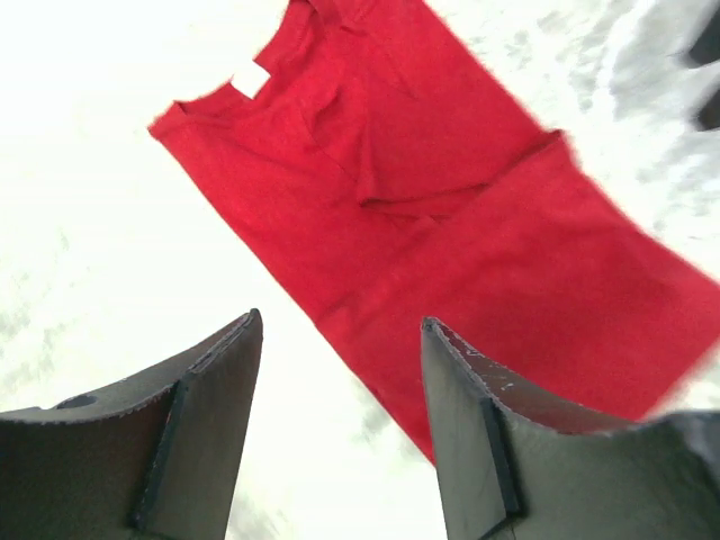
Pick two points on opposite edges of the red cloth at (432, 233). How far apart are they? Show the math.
Physical size ≈ 24.3 cm
Endpoints: (328, 339), (539, 127)
Apparent size = √((539 − 328)² + (339 − 127)²) = 299 px
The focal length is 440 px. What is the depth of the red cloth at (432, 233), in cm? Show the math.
Distance = focal length × physical size / apparent size = 440 × 24.3 / 299 = 35.8 cm
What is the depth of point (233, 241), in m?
0.359
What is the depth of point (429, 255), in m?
0.342
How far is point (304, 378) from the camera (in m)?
0.337
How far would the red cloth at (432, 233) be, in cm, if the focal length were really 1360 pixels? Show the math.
Distance = focal length × physical size / apparent size = 1360 × 24.3 / 299 = 110.5 cm
